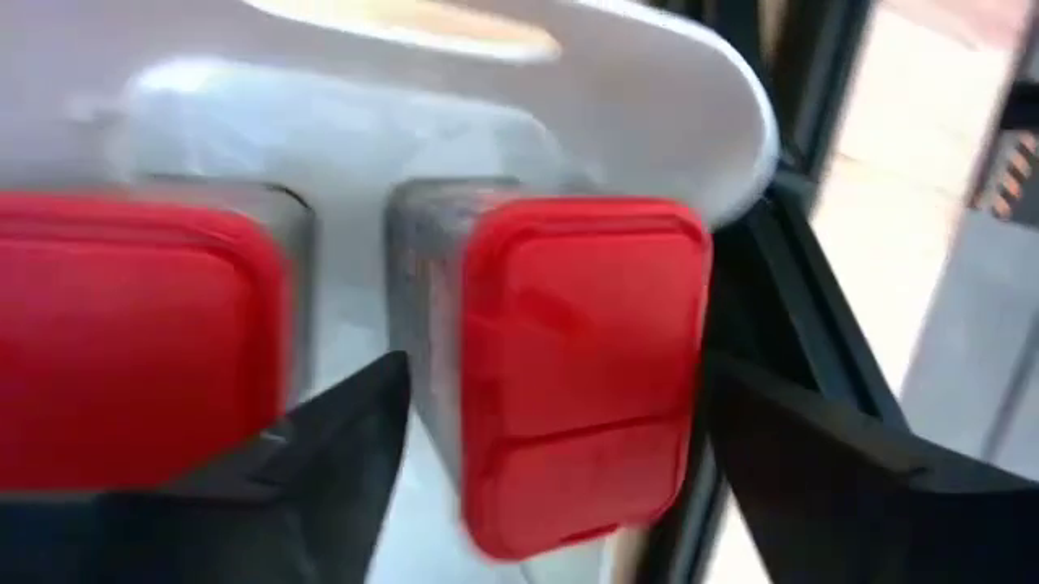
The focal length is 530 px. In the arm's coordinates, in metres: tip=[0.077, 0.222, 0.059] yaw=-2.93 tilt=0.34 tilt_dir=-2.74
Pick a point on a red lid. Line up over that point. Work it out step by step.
Red lid: pixel (586, 274)
Where the gripper would land: (569, 378)
Gap right in the image ≈ -0.003 m
Gap up in the image ≈ 0.026 m
Image right, in the arm's axes = (cos(yaw), sin(yaw)) = (cos(-2.93), sin(-2.93)) = (-0.978, -0.210)
Image up, in the arm's axes = (-sin(yaw), cos(yaw)) = (0.210, -0.978)
Move = gap right × image right + gap up × image up = -0.003 × (-0.978, -0.210) + 0.026 × (0.210, -0.978) = (0.008, -0.025) m
Target = tip + move = (0.077, 0.222) + (0.008, -0.025) = (0.085, 0.197) m
Length of the move = √(0.008² + (-0.025)²) = 0.026 m
Lined up to begin with (within 0.02 m)? 0.026 ≥ 0.02, so no
